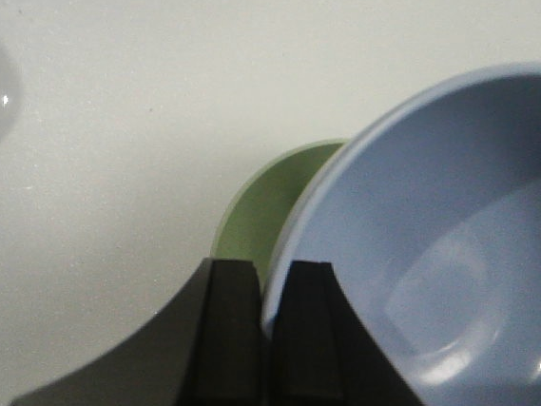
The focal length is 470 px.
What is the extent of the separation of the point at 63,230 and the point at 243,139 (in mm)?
117

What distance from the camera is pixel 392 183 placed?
0.465 feet

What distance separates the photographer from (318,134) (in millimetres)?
285

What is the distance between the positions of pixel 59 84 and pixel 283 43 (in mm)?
138

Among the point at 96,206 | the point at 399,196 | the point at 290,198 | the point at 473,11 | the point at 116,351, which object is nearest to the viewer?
the point at 116,351

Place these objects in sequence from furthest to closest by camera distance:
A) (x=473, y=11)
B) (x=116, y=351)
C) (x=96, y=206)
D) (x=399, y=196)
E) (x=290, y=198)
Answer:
(x=473, y=11)
(x=96, y=206)
(x=290, y=198)
(x=399, y=196)
(x=116, y=351)

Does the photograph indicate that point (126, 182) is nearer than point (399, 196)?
No

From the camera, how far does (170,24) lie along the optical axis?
0.938ft

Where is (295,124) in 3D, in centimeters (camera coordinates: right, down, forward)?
(1.5, -4.8, 28.4)

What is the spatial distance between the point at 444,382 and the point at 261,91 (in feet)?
0.626

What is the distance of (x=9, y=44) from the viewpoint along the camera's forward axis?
10.92 inches

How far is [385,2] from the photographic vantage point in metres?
0.298

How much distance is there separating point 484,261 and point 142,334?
0.405 feet

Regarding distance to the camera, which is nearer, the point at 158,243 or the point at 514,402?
the point at 514,402

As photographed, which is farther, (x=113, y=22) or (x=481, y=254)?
(x=113, y=22)

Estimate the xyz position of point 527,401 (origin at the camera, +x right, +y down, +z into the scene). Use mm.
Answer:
(84, 65, 157)

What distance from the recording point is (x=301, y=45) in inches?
11.44

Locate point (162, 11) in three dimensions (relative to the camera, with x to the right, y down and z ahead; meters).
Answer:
(-0.067, -0.118, 0.287)

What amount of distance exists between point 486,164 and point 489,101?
0.025 metres

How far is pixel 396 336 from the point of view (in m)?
0.159

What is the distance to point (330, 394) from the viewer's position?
0.073 metres

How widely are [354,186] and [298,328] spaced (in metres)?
0.059

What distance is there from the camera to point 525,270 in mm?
160
